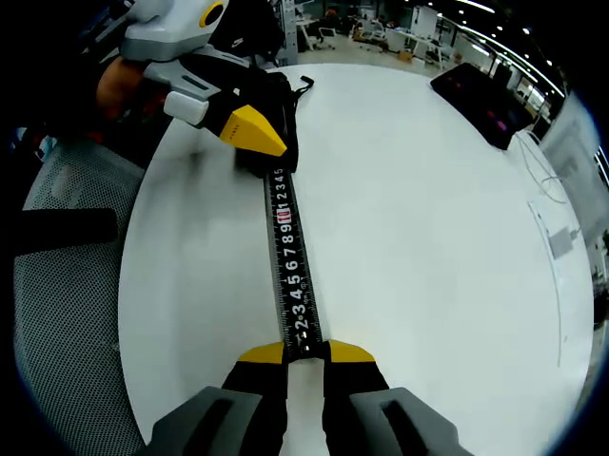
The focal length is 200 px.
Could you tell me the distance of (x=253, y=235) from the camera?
0.160 metres

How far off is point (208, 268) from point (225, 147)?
15.1 centimetres

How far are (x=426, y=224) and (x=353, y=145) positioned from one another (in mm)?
111

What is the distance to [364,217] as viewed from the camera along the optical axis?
16.1 centimetres

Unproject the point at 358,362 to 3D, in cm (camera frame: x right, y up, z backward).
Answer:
(2.3, -5.4, -7.7)

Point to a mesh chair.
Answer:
(67,295)

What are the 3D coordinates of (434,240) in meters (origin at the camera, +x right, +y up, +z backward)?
(0.112, 0.001, -0.151)

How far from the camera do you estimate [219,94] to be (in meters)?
0.111

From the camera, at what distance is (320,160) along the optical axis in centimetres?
18.6

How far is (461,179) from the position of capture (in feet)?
0.590

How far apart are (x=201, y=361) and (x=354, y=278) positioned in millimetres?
135

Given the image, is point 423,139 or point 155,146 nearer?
point 423,139

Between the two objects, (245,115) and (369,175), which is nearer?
(245,115)

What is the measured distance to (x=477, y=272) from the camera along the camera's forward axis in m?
0.138

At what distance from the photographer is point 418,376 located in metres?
0.110

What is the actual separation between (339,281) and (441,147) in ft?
0.732

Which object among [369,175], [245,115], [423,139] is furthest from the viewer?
[423,139]

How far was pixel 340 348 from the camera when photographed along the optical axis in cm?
9.1
